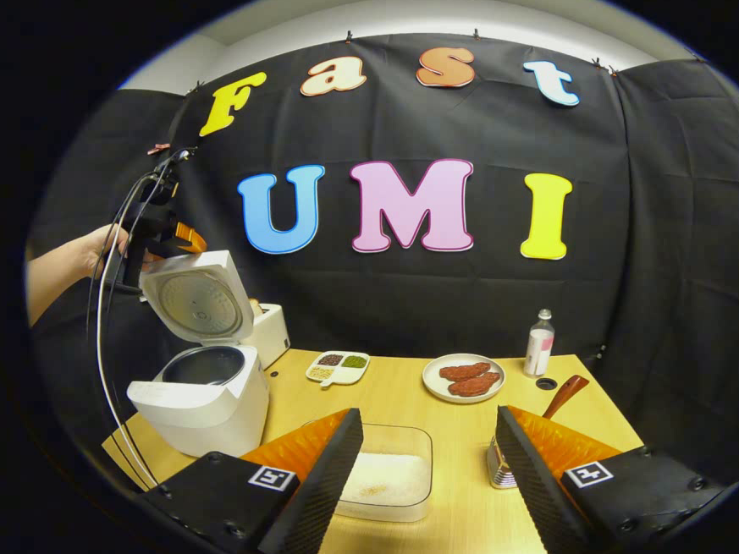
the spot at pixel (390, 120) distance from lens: 723 mm.
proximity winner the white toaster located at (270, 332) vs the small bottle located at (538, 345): The small bottle.
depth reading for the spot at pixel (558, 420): 370 mm.
